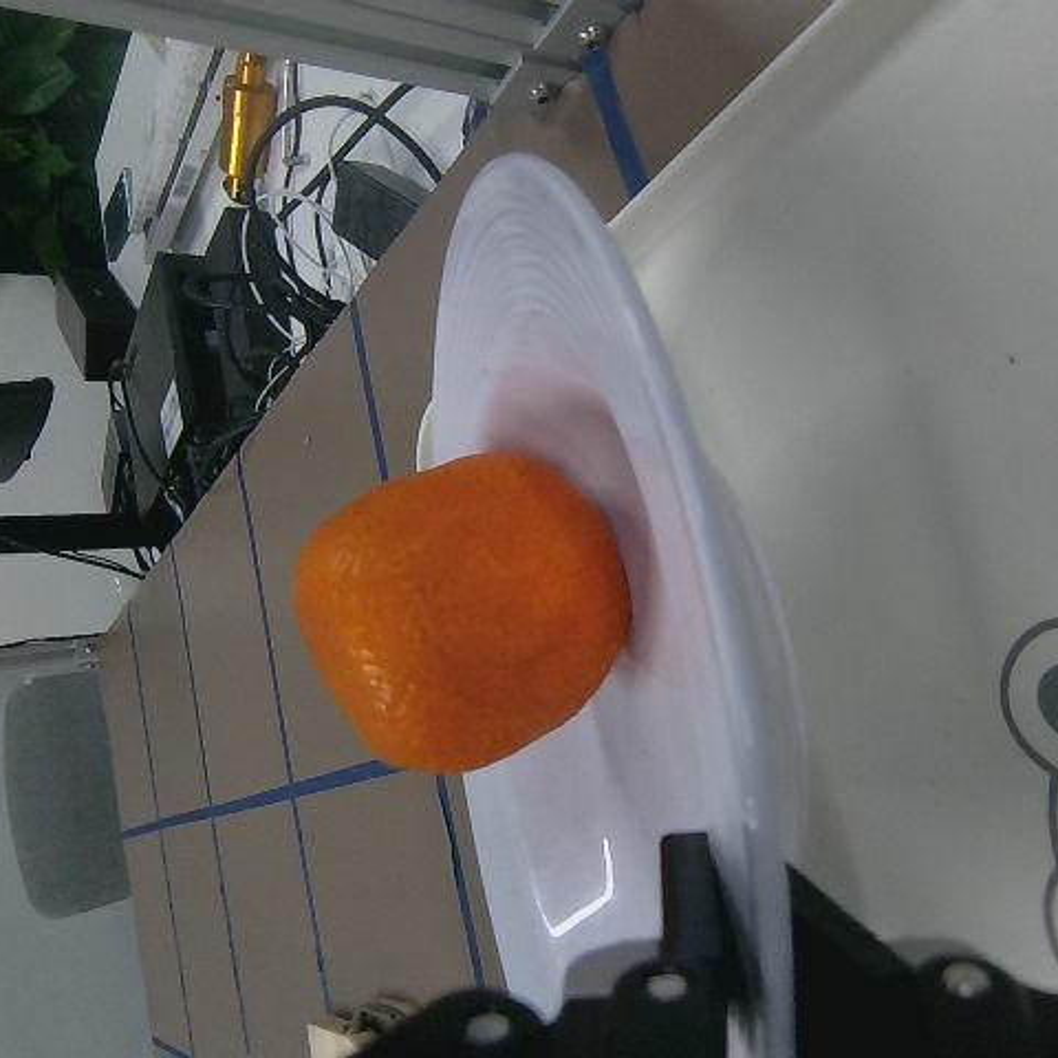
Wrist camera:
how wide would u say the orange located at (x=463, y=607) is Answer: 0.068 meters
